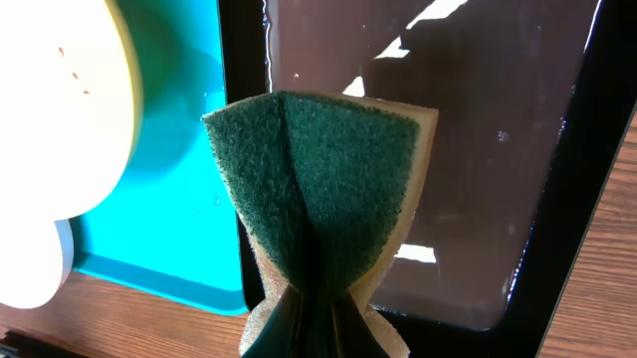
Q: Of the two, the point at (527, 18) and the point at (575, 324), which is closest to the camera?
A: The point at (527, 18).
Q: Camera-to-point at (408, 317) range? Measure in mm. A rough figure will do. Write numbers in words.
A: Two hundred forty-one millimetres.
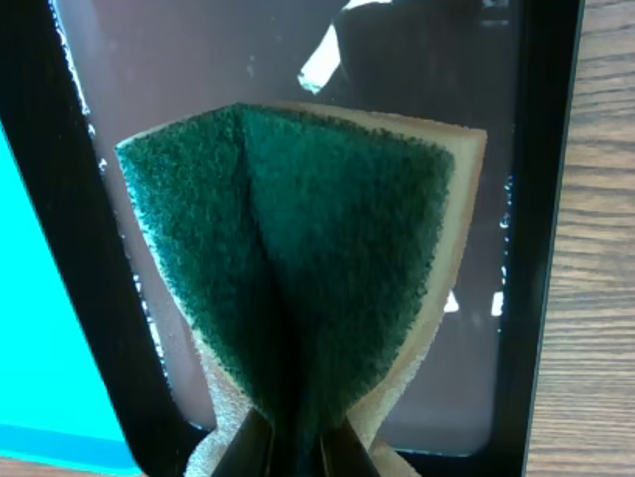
Q: Of the two, the point at (331, 255) and the point at (149, 58), which is closest to the camera?
A: The point at (331, 255).
Q: Camera-to-point at (314, 252) range? Measure in mm. A rough figure will do. Write numbers in words.
A: Eighty-two millimetres.
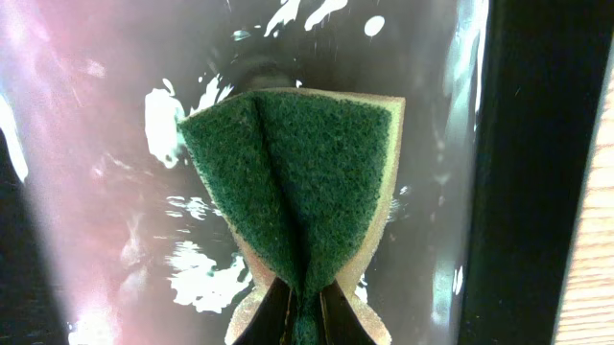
Q: Camera-to-point at (433, 223) range? Measure in mm. A rough figure will do. Write numbers in words.
A: One hundred twenty-five millimetres.
